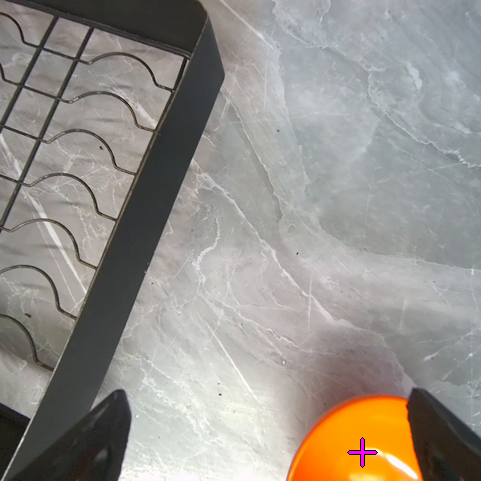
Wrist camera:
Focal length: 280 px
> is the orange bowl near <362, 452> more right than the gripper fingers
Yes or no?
yes
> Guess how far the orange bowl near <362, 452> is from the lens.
roughly 177 millimetres
